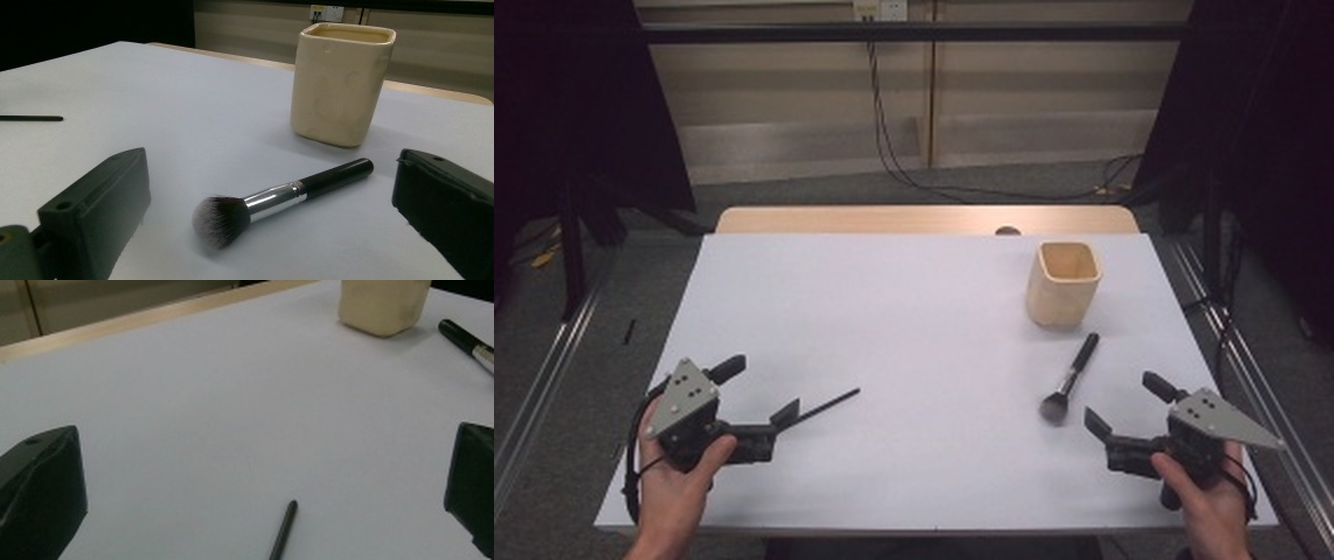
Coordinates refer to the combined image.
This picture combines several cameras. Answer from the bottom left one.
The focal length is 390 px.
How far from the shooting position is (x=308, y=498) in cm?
25.4

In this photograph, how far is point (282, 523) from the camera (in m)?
0.233

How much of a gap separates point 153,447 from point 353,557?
15.5 centimetres

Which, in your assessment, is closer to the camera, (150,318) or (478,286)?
(150,318)

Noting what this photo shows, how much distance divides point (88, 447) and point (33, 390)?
108mm

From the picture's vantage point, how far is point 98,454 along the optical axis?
0.277 m

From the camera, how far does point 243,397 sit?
13.66 inches

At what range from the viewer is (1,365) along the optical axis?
0.377 metres

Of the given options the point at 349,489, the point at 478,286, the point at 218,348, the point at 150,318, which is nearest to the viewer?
the point at 349,489

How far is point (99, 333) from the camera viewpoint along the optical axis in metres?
0.504

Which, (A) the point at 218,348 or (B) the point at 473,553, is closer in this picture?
(B) the point at 473,553

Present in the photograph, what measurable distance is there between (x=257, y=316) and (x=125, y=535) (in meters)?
0.355

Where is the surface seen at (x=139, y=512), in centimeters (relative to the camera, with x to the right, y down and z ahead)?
(-6.6, 5.7, 23.7)

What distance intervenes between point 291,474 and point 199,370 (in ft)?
0.533

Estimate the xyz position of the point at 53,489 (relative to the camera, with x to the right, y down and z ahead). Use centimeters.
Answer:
(-3.9, 1.4, 7.6)

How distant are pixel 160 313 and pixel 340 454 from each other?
383 mm

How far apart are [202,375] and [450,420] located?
220mm

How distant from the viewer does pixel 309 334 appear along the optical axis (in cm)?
46.2

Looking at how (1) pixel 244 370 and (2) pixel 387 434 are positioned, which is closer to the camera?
(2) pixel 387 434

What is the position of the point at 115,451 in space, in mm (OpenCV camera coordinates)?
(-96, 23, 282)

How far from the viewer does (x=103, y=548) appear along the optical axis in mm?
215

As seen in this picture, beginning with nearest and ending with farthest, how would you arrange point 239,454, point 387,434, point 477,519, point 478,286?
point 477,519 < point 239,454 < point 387,434 < point 478,286

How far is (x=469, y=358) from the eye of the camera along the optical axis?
0.428 metres
